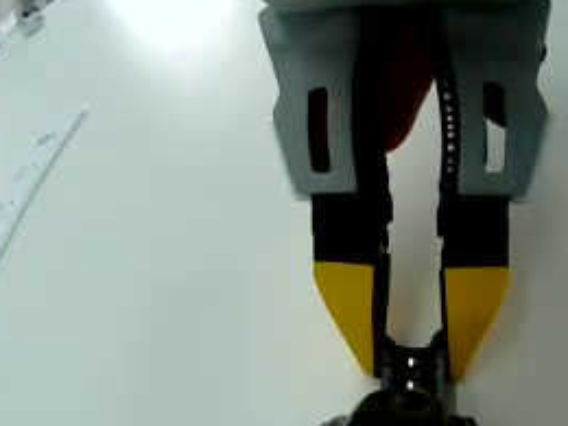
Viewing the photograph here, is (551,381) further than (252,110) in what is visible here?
No

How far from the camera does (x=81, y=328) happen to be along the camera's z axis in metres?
0.227

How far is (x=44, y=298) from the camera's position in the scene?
0.832 ft

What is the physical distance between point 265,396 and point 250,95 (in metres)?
0.221

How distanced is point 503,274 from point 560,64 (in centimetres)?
22.6

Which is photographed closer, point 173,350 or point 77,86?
point 173,350

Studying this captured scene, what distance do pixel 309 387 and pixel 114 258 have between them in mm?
143

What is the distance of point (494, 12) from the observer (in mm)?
117

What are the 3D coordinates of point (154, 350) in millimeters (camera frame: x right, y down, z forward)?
(-62, 60, 203)

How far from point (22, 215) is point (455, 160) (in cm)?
32.5

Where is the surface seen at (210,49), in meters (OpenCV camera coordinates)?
(-0.073, -0.152, 0.410)

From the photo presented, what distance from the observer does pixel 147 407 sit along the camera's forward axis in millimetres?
185

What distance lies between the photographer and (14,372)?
0.225m

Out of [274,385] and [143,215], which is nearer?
[274,385]

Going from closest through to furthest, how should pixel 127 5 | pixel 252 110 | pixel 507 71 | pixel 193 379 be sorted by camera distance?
pixel 507 71, pixel 193 379, pixel 252 110, pixel 127 5

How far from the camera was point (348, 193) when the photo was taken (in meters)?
0.145

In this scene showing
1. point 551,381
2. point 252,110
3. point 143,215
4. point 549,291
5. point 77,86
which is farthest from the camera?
point 77,86

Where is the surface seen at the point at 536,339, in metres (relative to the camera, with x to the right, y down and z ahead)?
(0.096, 0.047, 0.154)

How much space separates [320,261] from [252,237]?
0.084m

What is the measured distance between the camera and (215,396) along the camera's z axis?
0.179 metres

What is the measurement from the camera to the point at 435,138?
0.244 metres

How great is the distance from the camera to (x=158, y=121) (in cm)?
34.3

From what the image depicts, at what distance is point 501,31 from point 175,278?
0.181 metres
